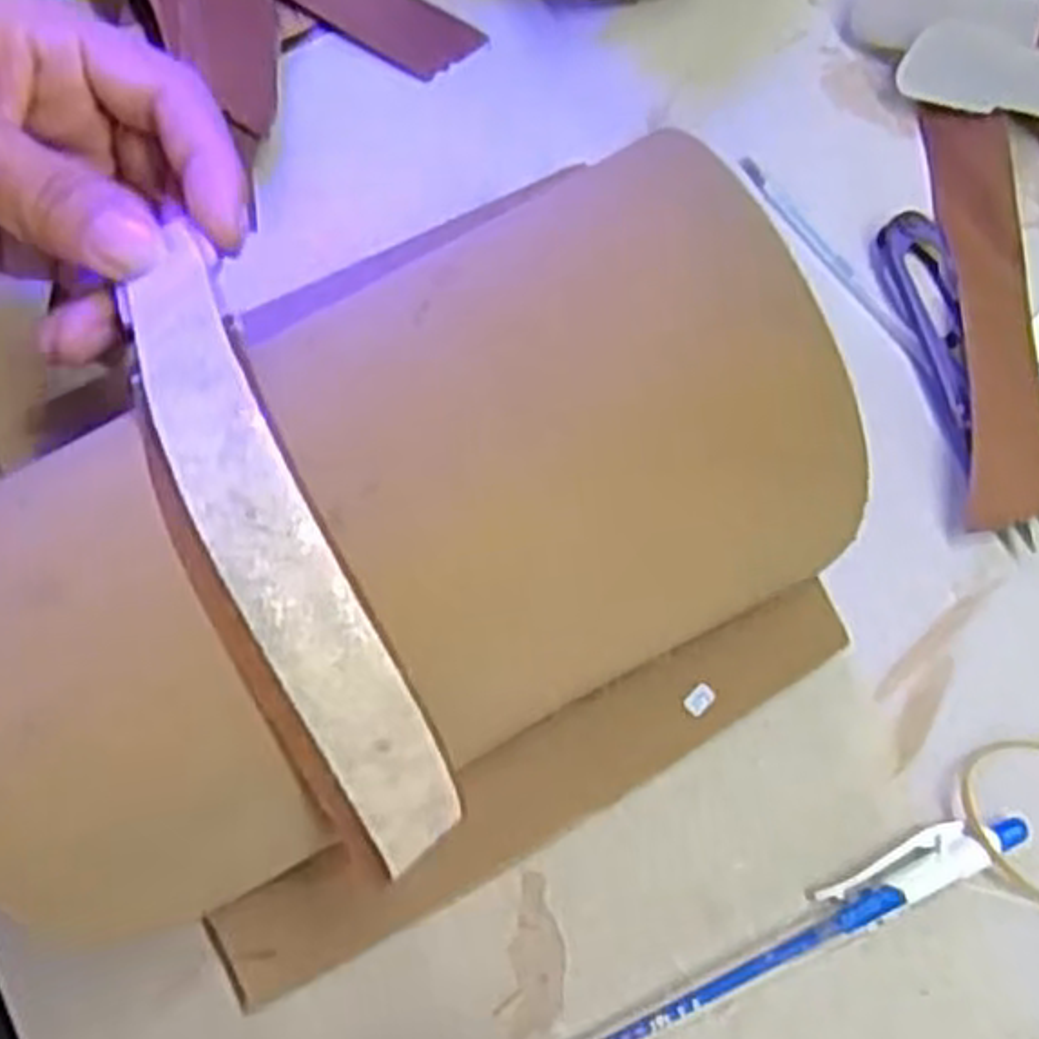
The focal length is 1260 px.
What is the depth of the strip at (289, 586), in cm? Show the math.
Edge pixels: (141, 274), (417, 862)
True size ≈ 12.2 cm
Apparent size = √((417 − 141)² + (862 − 274)²) = 650 px
Distance from the camera = focal length × true size ÷ apparent size = 1260 × 12.2 ÷ 650 = 23.6 cm
